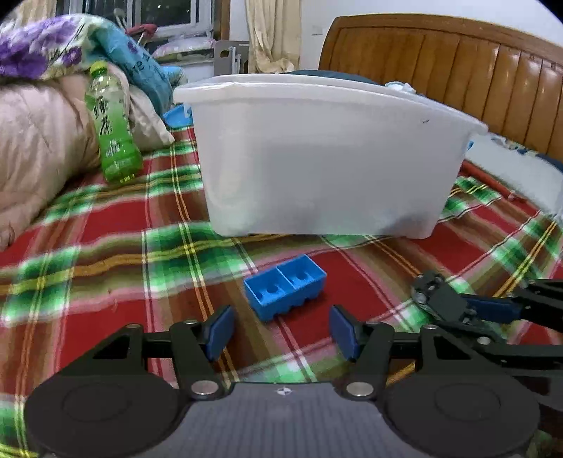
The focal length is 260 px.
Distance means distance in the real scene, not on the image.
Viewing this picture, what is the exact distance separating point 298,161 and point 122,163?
26.4 cm

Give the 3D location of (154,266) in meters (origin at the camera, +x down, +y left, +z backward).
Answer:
(0.013, 0.104, -0.198)

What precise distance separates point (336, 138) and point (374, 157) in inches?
1.43

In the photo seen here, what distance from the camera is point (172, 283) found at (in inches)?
7.32

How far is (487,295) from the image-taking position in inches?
7.07

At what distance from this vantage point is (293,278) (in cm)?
16.8

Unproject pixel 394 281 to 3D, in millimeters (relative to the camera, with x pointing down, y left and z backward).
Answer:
(25, -91, -195)

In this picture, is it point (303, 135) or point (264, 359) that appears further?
point (303, 135)

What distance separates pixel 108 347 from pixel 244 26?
2216mm

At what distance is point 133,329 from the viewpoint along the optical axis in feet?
0.28

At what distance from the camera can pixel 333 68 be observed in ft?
4.16

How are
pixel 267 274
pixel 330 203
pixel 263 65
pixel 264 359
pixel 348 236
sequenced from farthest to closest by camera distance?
pixel 263 65 → pixel 348 236 → pixel 330 203 → pixel 267 274 → pixel 264 359

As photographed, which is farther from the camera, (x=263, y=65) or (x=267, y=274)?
(x=263, y=65)

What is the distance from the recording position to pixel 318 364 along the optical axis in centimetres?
14.4

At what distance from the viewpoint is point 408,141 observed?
178 mm

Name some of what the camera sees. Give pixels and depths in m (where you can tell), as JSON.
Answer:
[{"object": "wooden headboard", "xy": [457, 66], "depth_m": 0.649}, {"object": "green drink bottle", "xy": [112, 127], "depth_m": 0.285}, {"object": "pink quilt", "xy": [38, 148]}, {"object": "blue brick", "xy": [286, 286], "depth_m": 0.162}, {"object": "white plastic container", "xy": [327, 159], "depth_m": 0.191}]

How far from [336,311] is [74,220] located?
1.019 feet

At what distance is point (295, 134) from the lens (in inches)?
6.93
